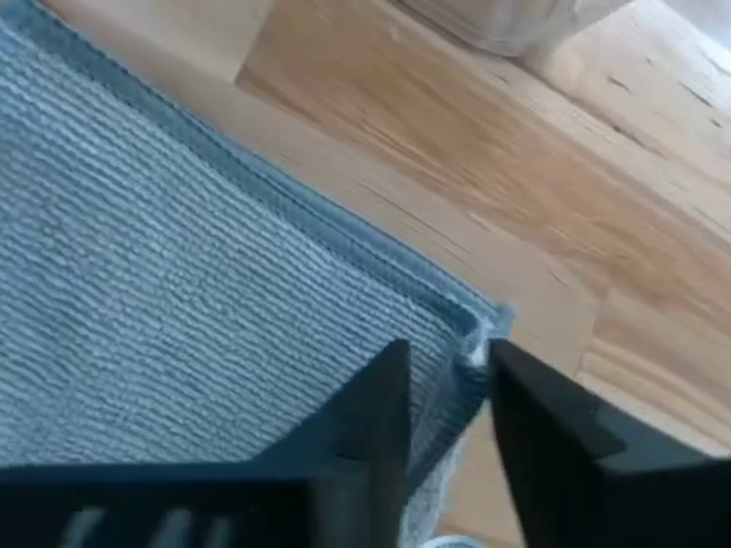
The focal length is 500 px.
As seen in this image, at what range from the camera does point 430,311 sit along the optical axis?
13.1 cm

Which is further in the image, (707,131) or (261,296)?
(707,131)

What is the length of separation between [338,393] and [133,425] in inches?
2.54

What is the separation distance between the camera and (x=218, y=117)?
0.123 metres

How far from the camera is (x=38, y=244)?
0.114m

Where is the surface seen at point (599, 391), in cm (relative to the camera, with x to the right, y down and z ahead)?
(7.0, 3.6, 14.3)

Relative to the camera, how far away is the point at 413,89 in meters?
0.133

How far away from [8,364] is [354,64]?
10.7 cm

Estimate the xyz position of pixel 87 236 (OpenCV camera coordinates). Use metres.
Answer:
(-0.062, -0.008, 0.116)

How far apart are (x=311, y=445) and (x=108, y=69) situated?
0.102 metres

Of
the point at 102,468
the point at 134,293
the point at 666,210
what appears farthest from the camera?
the point at 666,210

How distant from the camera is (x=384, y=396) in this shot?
0.076m

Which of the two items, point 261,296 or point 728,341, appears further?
point 728,341

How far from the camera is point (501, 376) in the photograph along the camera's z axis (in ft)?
0.297

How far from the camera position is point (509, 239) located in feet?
0.453

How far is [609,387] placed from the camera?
144 mm

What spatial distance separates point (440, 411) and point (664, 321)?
3.12 inches

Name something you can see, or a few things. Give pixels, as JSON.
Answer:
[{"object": "towel", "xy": [478, 338]}]
